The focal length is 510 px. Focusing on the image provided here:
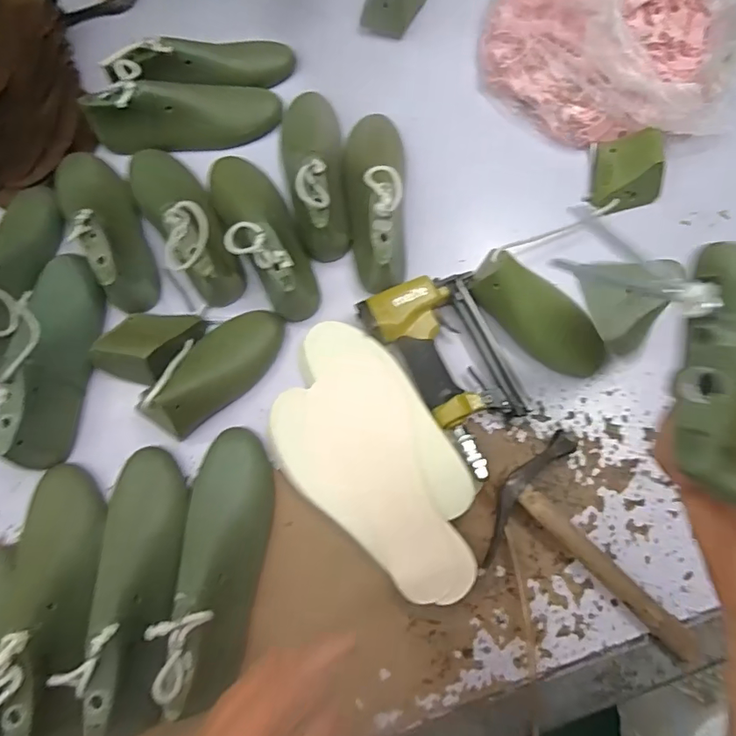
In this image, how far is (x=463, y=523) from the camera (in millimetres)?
544

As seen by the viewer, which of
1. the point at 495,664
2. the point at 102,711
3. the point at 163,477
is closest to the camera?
the point at 102,711

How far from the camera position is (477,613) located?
1.747 feet

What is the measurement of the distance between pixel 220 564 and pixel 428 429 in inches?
9.40

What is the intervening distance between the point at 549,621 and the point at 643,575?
0.354ft

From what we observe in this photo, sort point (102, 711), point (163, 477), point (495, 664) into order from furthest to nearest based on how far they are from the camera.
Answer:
point (163, 477) → point (495, 664) → point (102, 711)

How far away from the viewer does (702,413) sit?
21.4 cm

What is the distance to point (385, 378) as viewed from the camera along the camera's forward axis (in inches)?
22.32

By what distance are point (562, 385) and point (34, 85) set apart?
2.433 ft

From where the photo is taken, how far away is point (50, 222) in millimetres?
659

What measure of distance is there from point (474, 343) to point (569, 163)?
30.3 centimetres

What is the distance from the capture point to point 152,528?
1.798 feet

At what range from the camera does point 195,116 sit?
0.65 m

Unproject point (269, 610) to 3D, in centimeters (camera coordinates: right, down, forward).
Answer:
(-9.7, 23.9, 54.3)

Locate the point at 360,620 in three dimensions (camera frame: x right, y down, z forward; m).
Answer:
(-0.006, 0.249, 0.539)

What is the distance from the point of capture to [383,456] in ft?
1.81

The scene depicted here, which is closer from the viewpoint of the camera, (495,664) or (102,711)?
(102,711)

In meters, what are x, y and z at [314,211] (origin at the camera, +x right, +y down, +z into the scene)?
(-0.060, -0.183, 0.577)

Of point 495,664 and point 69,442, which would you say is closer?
point 495,664

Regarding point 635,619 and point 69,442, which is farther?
point 69,442

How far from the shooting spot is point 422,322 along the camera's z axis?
0.58m

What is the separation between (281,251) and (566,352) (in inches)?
13.70

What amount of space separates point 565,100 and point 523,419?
0.42 meters
